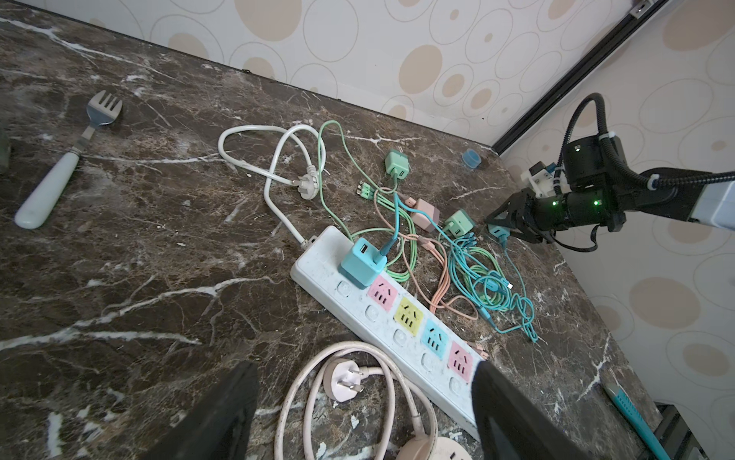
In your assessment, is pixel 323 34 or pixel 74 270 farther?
pixel 323 34

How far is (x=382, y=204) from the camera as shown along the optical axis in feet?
1.443

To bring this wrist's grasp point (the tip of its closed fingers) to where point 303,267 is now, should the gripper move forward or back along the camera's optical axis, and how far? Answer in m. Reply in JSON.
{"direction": "forward", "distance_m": 0.190}

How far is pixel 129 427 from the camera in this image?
0.624ft

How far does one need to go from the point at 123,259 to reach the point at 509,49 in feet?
2.611

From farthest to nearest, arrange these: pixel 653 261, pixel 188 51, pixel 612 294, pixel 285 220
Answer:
1. pixel 612 294
2. pixel 653 261
3. pixel 188 51
4. pixel 285 220

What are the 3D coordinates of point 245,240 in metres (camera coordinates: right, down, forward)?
(-0.138, 0.011, 0.302)

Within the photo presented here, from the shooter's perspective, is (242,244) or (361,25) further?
(361,25)

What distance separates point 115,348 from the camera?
0.207 metres

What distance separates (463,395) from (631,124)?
740mm

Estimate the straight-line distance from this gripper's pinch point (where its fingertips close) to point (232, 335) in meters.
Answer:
0.204

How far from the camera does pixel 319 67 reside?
522 mm

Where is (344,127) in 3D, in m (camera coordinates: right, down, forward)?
(-0.038, -0.189, 0.506)

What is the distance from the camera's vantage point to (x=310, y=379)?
259mm

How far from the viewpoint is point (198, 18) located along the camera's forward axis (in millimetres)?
406

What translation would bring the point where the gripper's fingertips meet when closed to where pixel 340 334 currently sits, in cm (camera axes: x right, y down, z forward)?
(-2.6, 6.1, 20.3)

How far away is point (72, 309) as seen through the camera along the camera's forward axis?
0.208m

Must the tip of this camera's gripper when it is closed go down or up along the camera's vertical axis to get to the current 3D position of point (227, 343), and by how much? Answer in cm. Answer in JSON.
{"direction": "down", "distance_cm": 4.9}

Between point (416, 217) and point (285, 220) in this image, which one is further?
point (416, 217)

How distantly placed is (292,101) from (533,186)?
48.8cm

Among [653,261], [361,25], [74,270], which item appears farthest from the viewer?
[653,261]

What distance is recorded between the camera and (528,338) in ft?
1.461

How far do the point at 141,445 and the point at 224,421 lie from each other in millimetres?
196

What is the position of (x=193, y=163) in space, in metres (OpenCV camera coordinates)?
(-0.212, -0.077, 0.319)

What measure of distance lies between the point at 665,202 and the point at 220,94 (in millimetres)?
630

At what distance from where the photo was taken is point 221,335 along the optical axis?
0.802 ft

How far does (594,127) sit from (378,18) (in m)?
0.618
